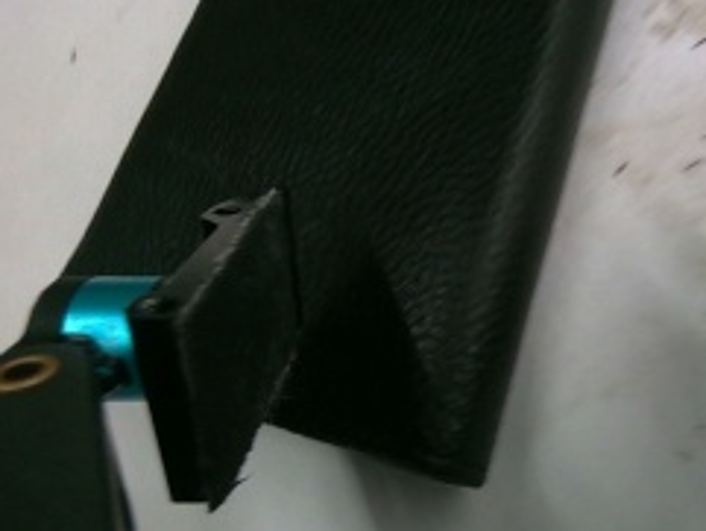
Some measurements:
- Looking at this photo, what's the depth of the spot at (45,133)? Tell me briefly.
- From the lens, the spot at (45,133) is about 0.18 m away.
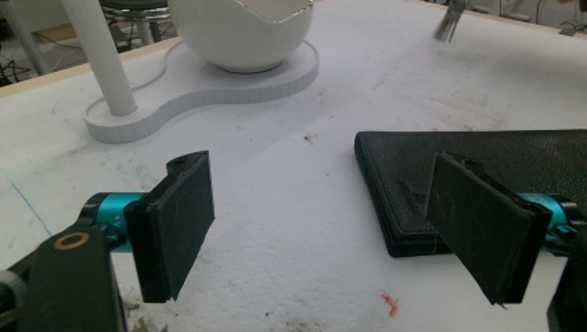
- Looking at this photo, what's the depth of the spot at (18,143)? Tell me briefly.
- From the lens, the spot at (18,143) is about 0.23 m away.
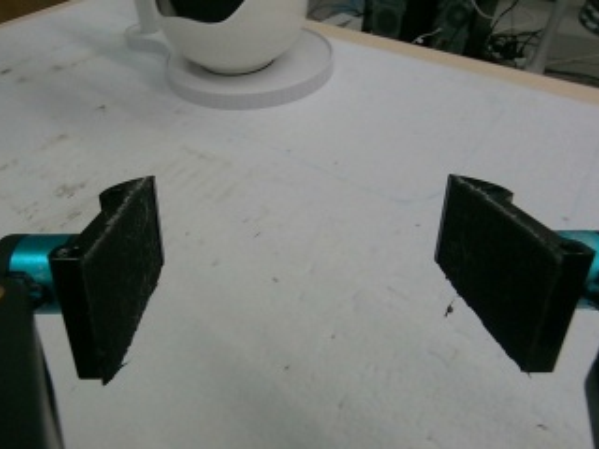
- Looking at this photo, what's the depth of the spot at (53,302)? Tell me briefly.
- From the lens, the spot at (53,302) is about 0.08 m away.
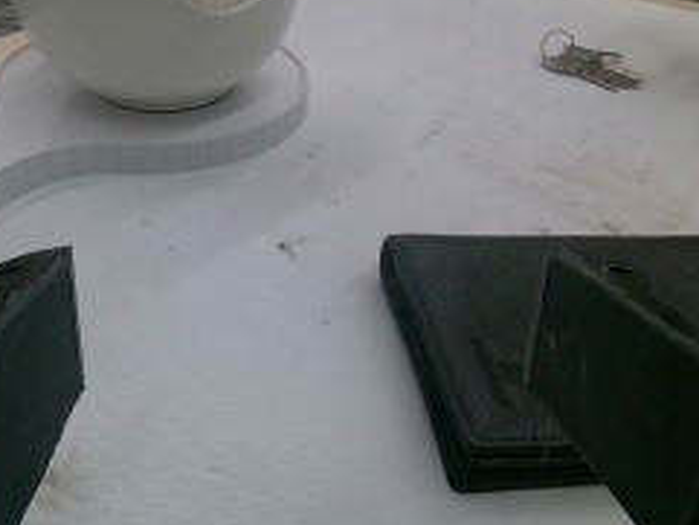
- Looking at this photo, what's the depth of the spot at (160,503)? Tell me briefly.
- From the lens, the spot at (160,503) is about 0.16 m away.
